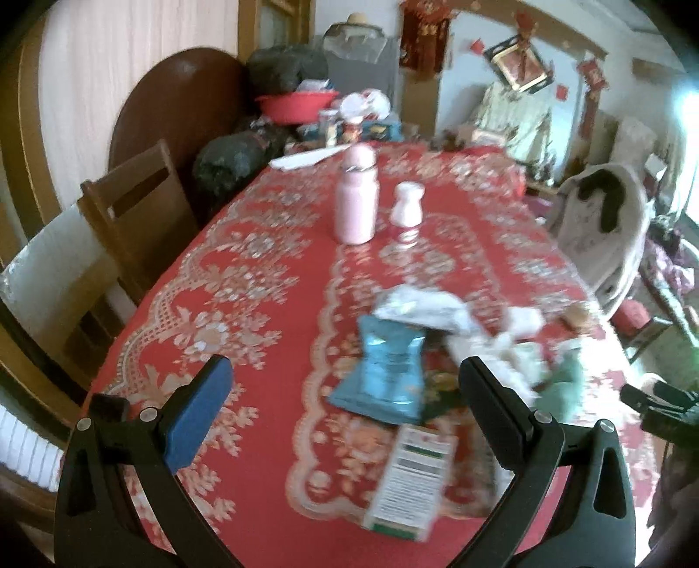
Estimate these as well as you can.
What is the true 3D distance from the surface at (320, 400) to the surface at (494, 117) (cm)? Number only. 295.4
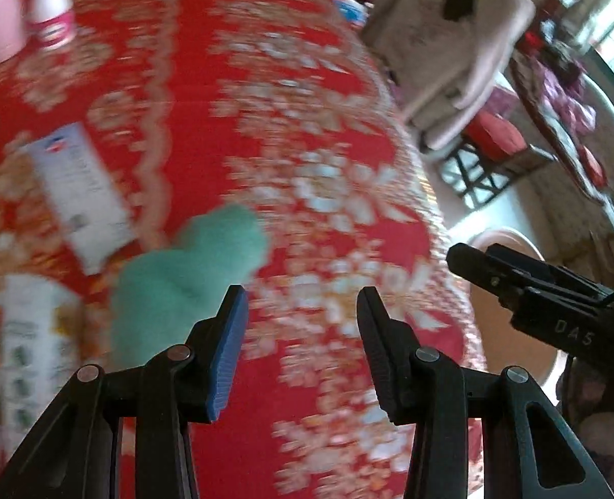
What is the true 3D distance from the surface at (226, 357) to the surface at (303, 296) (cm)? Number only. 14.1
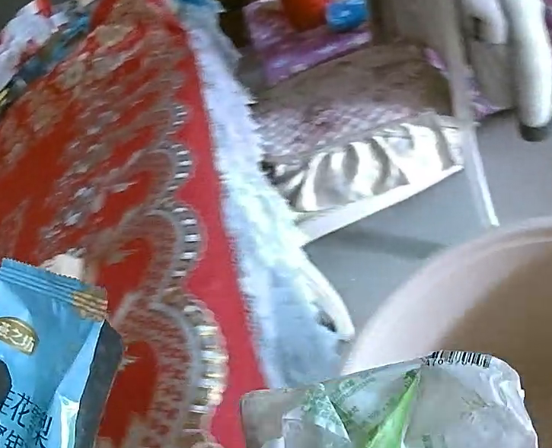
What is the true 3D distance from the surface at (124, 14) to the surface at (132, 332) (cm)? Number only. 70.5
